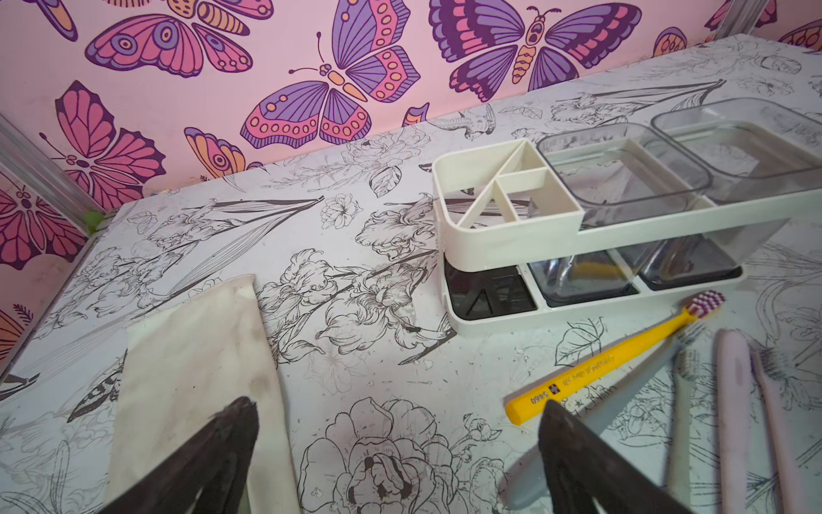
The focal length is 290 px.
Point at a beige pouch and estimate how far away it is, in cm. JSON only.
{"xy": [198, 361], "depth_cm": 25.2}
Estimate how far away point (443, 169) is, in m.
0.213
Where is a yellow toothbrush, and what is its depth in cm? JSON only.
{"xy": [526, 405], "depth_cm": 19.3}
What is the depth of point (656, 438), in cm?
17.8
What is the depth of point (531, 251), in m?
0.171
